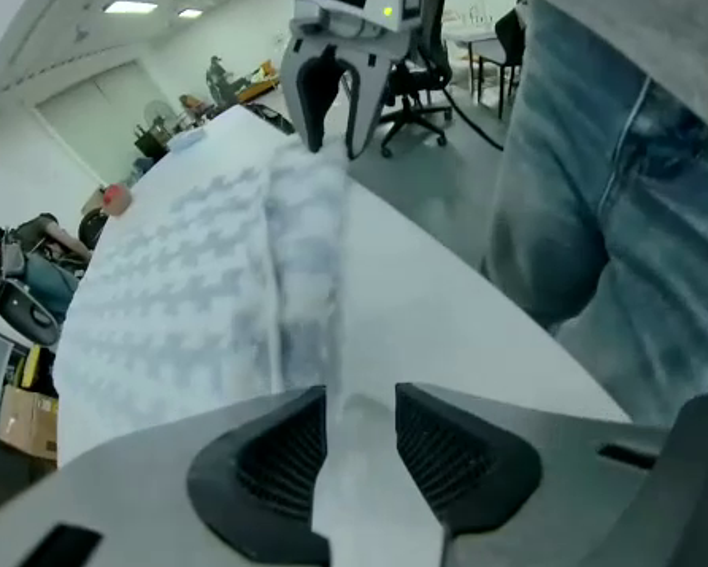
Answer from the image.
Q1. I'd like the distance from the camera to the towel at pixel <188, 278>. Use a full sentence.
A1. The distance between the lens and the towel at pixel <188, 278> is 20.5 cm.

Q2. I'd like the distance from the camera to pixel <472, 92>. Use a full sentence.
A2. The distance between the lens and pixel <472, 92> is 160.2 cm.

Q3. I'd like the distance from the camera to pixel <278, 281>. Use a full sentence.
A3. The distance between the lens and pixel <278, 281> is 17.2 cm.

